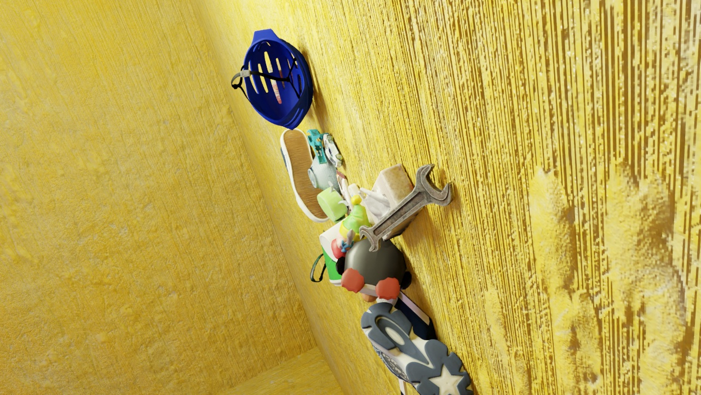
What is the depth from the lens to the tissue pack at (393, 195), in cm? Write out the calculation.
Edge pixels: (389, 167), (392, 236)
Physical size across the view ~ 12.8 cm
Size in the image = sqrt((392 - 389)**2 + (236 - 167)**2) = 69 px
Focal length ~ 500 px
Distance = focal length * physical size / size in the image = 500 * 12.8 / 69 = 92.8 cm
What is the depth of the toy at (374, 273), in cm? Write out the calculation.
Edge pixels: (337, 271), (409, 271)
Physical size across the view ~ 15.6 cm
Size in the image = 409 - 337 = 72 px
Distance = focal length * physical size / size in the image = 500 * 15.6 / 72 = 108.3 cm
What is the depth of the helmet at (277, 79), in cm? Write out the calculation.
Edge pixels: (244, 57), (310, 106)
Physical size across the view ~ 18.4 cm
Size in the image = sqrt((310 - 244)**2 + (106 - 57)**2) = 82 px
Distance = focal length * physical size / size in the image = 500 * 18.4 / 82 = 112.2 cm
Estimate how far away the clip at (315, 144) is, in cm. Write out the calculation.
Edge pixels: (314, 129), (319, 163)
Physical size across the view ~ 9.0 cm
Size in the image = sqrt((319 - 314)**2 + (163 - 129)**2) = 34 px
Distance = focal length * physical size / size in the image = 500 * 9.0 / 34 = 132.4 cm
